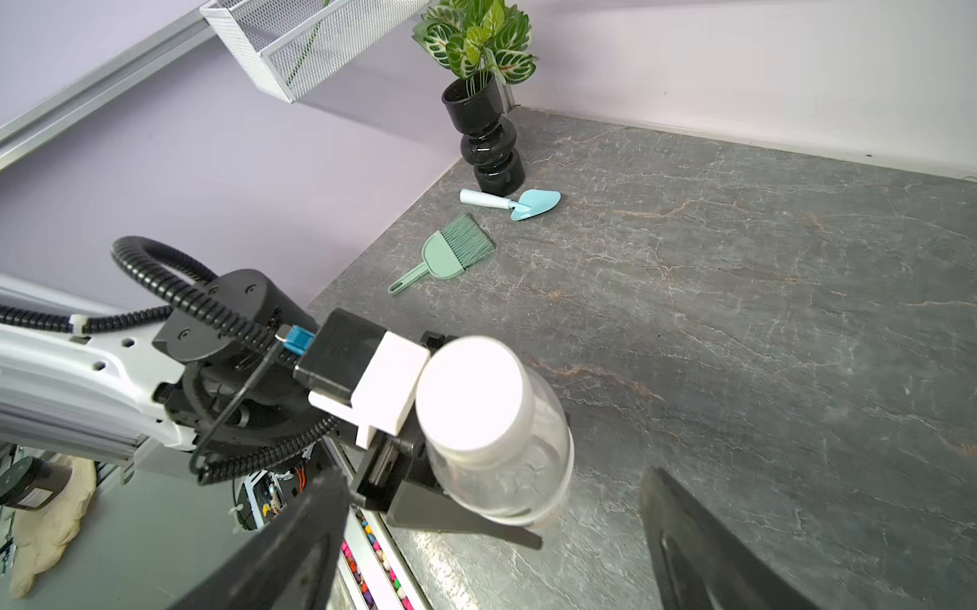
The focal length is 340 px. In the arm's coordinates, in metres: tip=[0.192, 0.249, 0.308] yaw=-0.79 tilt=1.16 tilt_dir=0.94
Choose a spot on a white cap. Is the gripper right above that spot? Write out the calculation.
White cap: at (473, 393)
Going straight down, the gripper lands at: (599, 560)
Error right in the image ~ -0.008 m
Error up in the image ~ 0.029 m
Image right, in the arm's axes = (cos(yaw), sin(yaw)) = (cos(-0.79), sin(-0.79)) = (0.704, -0.710)
Image up, in the arm's axes = (-sin(yaw), cos(yaw)) = (0.710, 0.704)
Move = error right * image right + error up * image up = -0.008 * (0.704, -0.710) + 0.029 * (0.710, 0.704) = (0.015, 0.026) m
Target = tip + move = (0.192, 0.249) + (0.015, 0.026) = (0.207, 0.275) m
Distance to move = sqrt(0.015**2 + 0.026**2) = 0.030 m
Lined up (within 0.02 m)? 0.030 >= 0.02, so no
